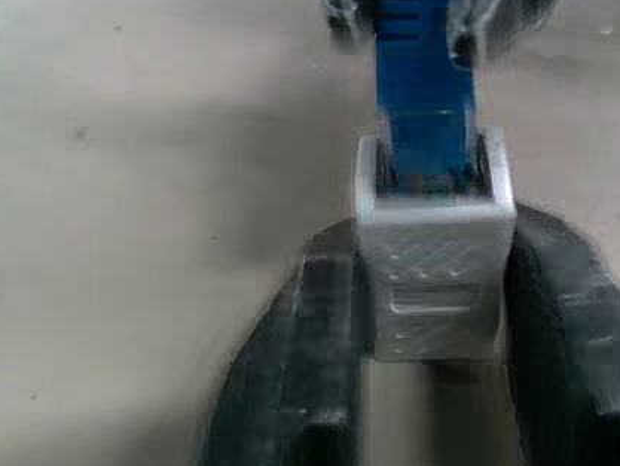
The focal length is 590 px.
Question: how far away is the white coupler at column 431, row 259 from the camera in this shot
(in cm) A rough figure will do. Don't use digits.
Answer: Eight centimetres

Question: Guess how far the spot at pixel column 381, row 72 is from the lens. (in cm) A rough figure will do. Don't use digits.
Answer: Seven centimetres

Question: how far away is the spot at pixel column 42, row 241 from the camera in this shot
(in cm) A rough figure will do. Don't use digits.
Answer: Eleven centimetres

